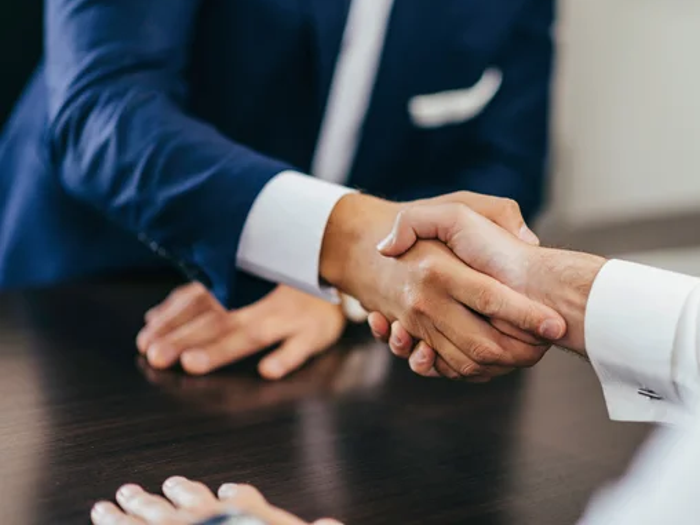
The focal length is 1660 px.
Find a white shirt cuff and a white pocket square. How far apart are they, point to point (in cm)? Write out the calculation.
White shirt cuff: at (641, 339), depth ≈ 108.9 cm
White pocket square: at (455, 102), depth ≈ 146.3 cm
Offset across the image ≈ 22.0 cm
Depth offset = 146.3 − 108.9 = 37.4 cm
Distance = √(offset across the image² + depth offset²) = √(22.0² + 37.4²) = 43.4 cm
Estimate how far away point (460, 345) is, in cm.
114.6
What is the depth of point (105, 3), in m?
1.255
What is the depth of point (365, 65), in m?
1.380
